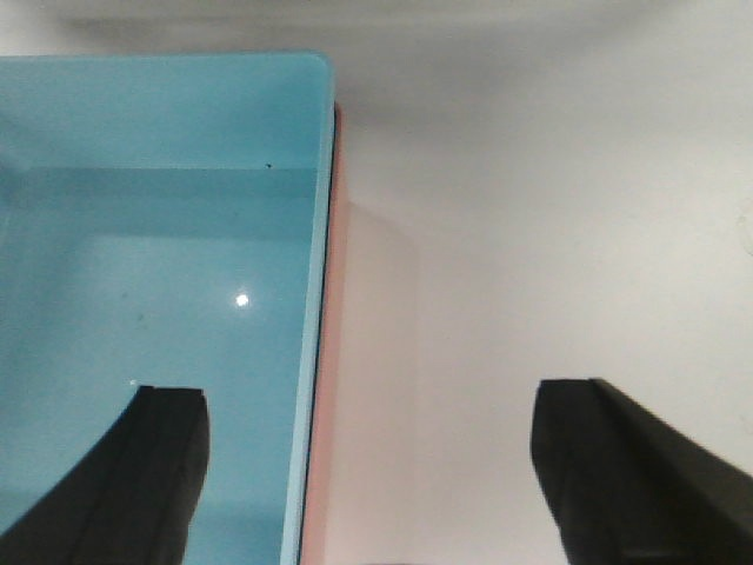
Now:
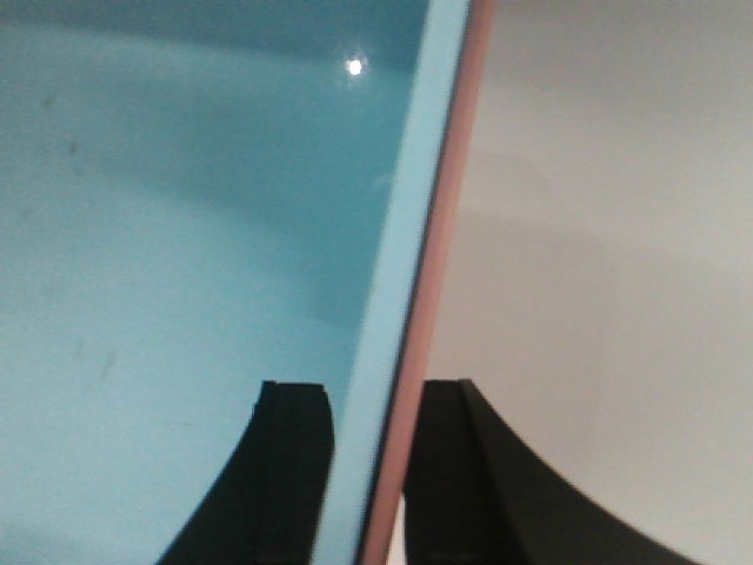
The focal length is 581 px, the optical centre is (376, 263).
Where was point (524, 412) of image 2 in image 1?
[416, 450]
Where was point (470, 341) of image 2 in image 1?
[368, 399]
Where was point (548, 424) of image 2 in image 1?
[436, 457]
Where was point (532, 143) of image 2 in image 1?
[398, 239]
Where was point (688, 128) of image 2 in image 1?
[507, 218]
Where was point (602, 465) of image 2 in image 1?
[480, 483]
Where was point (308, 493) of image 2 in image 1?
on the gripper
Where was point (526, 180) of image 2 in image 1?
[397, 268]
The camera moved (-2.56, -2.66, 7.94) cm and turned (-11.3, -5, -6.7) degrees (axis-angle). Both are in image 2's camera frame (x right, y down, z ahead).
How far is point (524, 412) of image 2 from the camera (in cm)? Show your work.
Same point in image 1: (416, 450)
Lens distortion: small
Without the rotation = (416, 450) rotated by (11.3, 5, 6.7) degrees = (450, 337)
Parallax in y = 337 - 412 = -75 px
Pixels from centre = 337 - 263 = 74 px
Depth = (focal length · move down - pixels from centre · move ahead) / parallax = (581 · (-2.66) - 74 · 7.94) / (-75) = (-1545.46 - 587.56) / (-75) = -2133.02 / (-75) = 28.4 cm
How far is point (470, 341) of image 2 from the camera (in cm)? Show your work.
Same point in image 1: (368, 399)
Lens distortion: small
Without the rotation = (368, 399) rotated by (11.3, 5, 6.7) degrees = (410, 283)
Parallax in x = 410 - 470 = -60 px
Pixels from centre = 410 - 376 = 34 px
Depth = (focal length · move right - pixels from centre · move ahead) / parallax = (581 · (-2.56) - 34 · 7.94) / (-60) = (-1487.36 - 269.96) / (-60) = -1757.32 / (-60) = 29.3 cm
